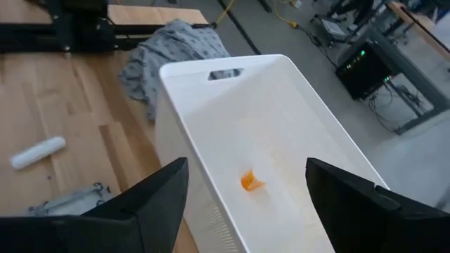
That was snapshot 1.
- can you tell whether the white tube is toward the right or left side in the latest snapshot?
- left
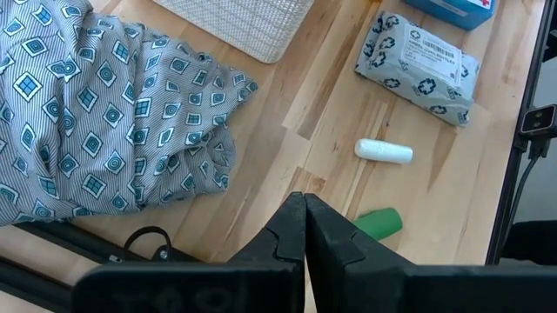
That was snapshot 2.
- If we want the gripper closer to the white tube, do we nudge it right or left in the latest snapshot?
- right
